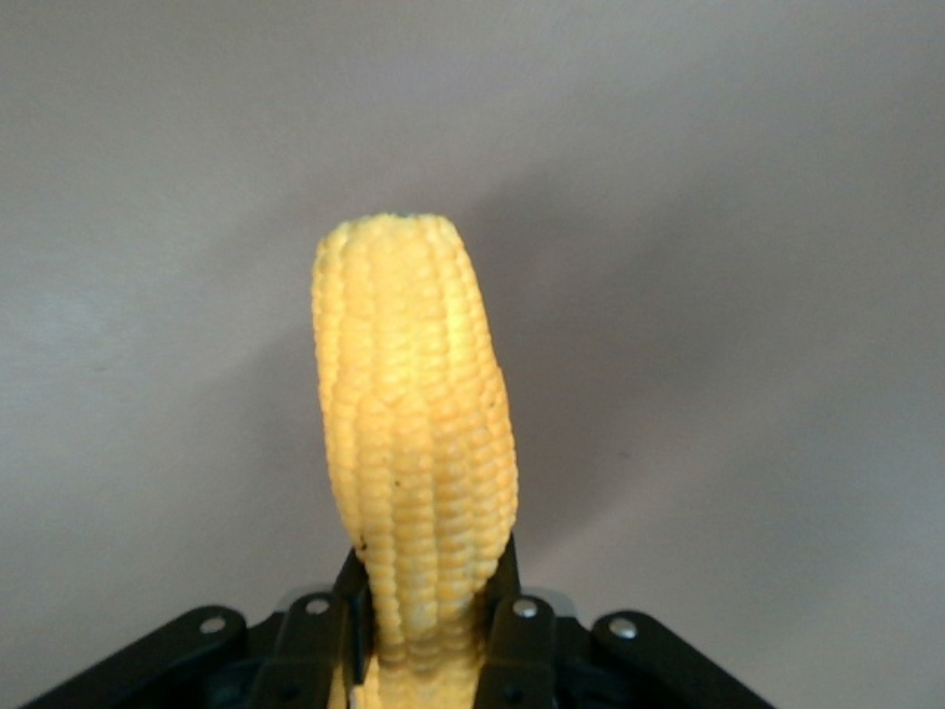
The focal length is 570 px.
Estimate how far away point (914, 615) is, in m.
0.325
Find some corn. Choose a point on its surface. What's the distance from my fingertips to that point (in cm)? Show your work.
Where the fingertips would meet: at (438, 564), depth ≈ 16.4 cm
Corn: at (411, 387), depth ≈ 12.7 cm
Ahead = object depth − fingertip depth = 12.7 − 16.4 = -3.7 cm
Right of the fingertips ≈ -0.4 cm
Down from the fingertips ≈ -5.3 cm
Distance = √(ahead² + right² + down²) = √((-3.7)² + (-0.4)² + (-5.3)²) = 6.5 cm
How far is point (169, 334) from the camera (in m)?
0.222
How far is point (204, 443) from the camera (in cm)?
23.3
